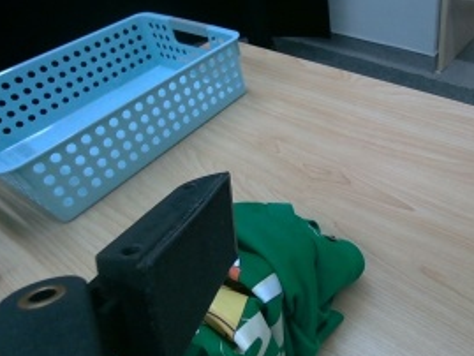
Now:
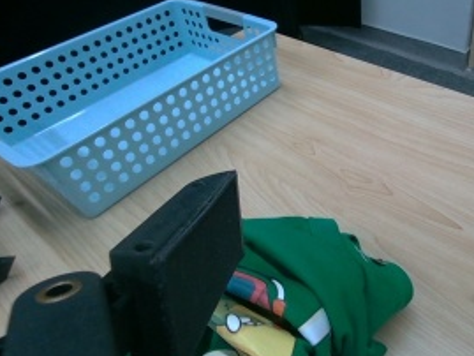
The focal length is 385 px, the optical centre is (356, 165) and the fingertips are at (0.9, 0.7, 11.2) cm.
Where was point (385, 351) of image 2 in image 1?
[341, 319]
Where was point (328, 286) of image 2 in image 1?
[280, 255]
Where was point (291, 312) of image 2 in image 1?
[245, 276]
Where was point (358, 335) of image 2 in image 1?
[309, 297]
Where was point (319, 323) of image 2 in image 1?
[271, 285]
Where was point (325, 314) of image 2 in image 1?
[276, 278]
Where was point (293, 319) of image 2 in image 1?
[246, 282]
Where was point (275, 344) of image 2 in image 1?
[231, 301]
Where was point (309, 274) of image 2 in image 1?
[263, 246]
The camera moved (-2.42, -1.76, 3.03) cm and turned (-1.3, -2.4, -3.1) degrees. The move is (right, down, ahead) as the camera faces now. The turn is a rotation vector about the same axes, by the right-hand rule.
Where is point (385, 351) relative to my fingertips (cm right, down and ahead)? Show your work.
Same point in image 1: (341, 319)
Lens distortion: small
Corrected for the turn = (341, 319) rotated by (1.3, 2.4, 3.1) degrees = (349, 308)
Disparity in y = 308 - 351 = -43 px
Pixels from centre = 308 - 165 = 143 px
Depth = (focal length * move down - pixels from centre * move ahead) / disparity = (385 * (-1.76) - 143 * 3.03) / (-43) = (-677.6 - 433.29) / (-43) = -1110.89 / (-43) = 25.8 cm
Right of the camera = (x - centre x) * depth / focal length = (385 - 356) * 25.8 / 385 = 1.9 cm
Down from the camera = (y - centre y) * depth / focal length = (351 - 165) * 25.8 / 385 = 12.5 cm
Offset = (right, down, depth) - fingertips = (1.9, 12.5, 25.8) - (0.9, 0.7, 11.2) = (1.0, 11.8, 14.6) cm
Between the fingers? no
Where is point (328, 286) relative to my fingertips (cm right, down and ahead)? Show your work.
Same point in image 1: (280, 255)
Lens distortion: small
Corrected for the turn = (280, 255) rotated by (1.3, 2.4, 3.1) degrees = (293, 241)
Disparity in y = 241 - 286 = -45 px
Pixels from centre = 241 - 165 = 76 px
Depth = (focal length * move down - pixels from centre * move ahead) / disparity = (385 * (-1.76) - 76 * 3.03) / (-45) = (-677.6 - 230.28) / (-45) = -907.88 / (-45) = 20.2 cm
Right of the camera = (x - centre x) * depth / focal length = (328 - 356) * 20.2 / 385 = -1.5 cm
Down from the camera = (y - centre y) * depth / focal length = (286 - 165) * 20.2 / 385 = 6.3 cm
Offset = (right, down, depth) - fingertips = (-1.5, 6.3, 20.2) - (0.9, 0.7, 11.2) = (-2.4, 5.6, 9.0) cm
Between the fingers? no
